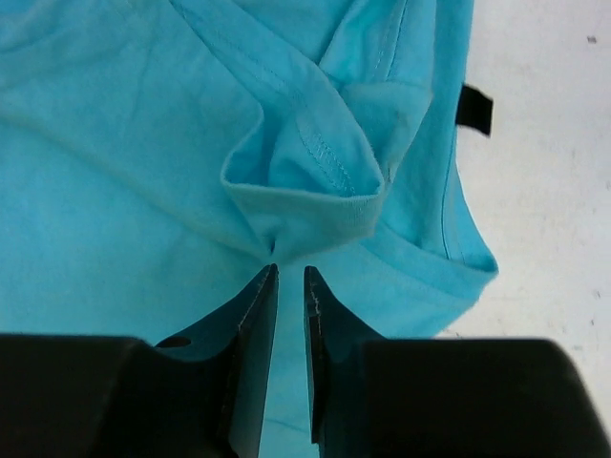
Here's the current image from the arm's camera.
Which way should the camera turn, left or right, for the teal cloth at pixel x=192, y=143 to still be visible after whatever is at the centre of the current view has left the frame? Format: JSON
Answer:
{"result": "left"}
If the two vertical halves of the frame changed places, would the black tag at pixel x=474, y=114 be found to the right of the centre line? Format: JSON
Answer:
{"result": "no"}
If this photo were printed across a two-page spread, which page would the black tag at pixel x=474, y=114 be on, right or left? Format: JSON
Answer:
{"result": "right"}
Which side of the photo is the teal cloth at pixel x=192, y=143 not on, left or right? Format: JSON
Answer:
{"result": "right"}
